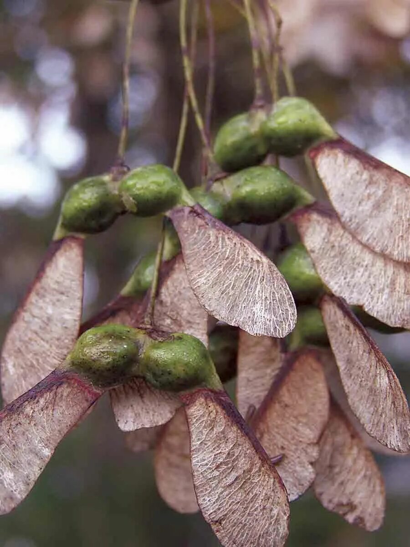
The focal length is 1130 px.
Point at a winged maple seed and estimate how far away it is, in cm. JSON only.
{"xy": [233, 276], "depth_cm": 16.2}
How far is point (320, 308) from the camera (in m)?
0.177
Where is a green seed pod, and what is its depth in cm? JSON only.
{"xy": [259, 194], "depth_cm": 18.0}
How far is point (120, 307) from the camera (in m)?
0.182
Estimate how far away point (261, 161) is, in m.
0.191
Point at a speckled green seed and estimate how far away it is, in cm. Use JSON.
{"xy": [178, 364], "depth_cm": 16.0}
